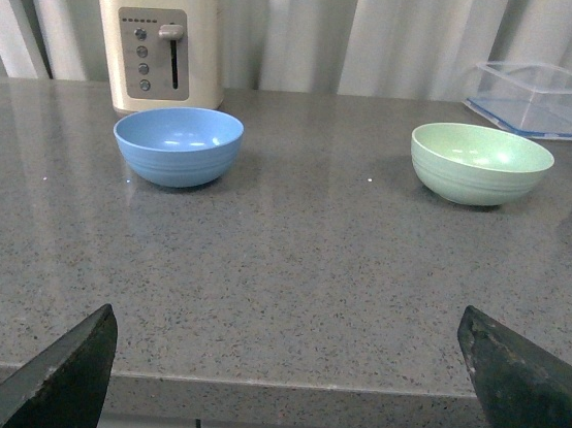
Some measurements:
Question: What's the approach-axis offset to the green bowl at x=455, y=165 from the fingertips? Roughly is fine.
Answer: 11 in

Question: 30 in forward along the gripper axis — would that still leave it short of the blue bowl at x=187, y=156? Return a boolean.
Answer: false

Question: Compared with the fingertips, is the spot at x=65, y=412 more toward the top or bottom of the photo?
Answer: bottom

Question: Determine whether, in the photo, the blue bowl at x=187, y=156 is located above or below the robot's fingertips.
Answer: above

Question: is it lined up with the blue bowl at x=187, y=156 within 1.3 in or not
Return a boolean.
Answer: false

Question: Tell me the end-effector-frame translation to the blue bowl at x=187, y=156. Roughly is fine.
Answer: left: 2 in / down: 2 in / forward: 11 in

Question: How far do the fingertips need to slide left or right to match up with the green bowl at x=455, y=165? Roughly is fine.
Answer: right: 7 in

